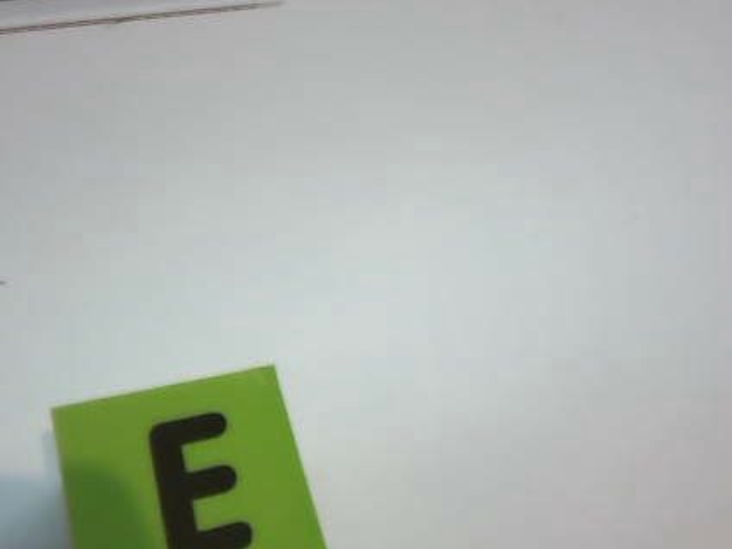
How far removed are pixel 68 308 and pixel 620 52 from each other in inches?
9.76

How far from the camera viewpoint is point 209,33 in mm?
296

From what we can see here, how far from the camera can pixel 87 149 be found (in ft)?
0.849

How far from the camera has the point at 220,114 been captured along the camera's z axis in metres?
0.278

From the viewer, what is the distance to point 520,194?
0.954 feet

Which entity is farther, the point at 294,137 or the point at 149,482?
the point at 294,137

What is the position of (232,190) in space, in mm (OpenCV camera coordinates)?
(-45, -28, 263)

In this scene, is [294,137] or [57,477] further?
[294,137]

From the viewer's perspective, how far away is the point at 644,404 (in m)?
0.256

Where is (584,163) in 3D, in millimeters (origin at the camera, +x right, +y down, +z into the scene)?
(83, -42, 306)

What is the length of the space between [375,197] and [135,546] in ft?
0.509

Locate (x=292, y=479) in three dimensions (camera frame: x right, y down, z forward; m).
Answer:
(-0.016, 0.044, 0.167)

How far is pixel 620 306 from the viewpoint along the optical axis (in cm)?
27.5

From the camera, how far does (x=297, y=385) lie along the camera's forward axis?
0.763ft

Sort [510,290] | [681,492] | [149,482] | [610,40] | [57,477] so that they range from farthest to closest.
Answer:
[610,40] > [510,290] > [681,492] > [57,477] > [149,482]

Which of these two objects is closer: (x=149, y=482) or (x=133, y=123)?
(x=149, y=482)

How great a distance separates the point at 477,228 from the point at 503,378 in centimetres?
5.7

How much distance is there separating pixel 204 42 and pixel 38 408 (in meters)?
0.150

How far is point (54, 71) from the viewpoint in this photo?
272 millimetres

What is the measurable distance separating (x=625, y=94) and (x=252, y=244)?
6.84 inches

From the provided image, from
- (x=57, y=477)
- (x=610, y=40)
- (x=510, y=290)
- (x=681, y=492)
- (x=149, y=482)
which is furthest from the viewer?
(x=610, y=40)

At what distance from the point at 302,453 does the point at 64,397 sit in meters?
0.068

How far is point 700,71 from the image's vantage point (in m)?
0.348
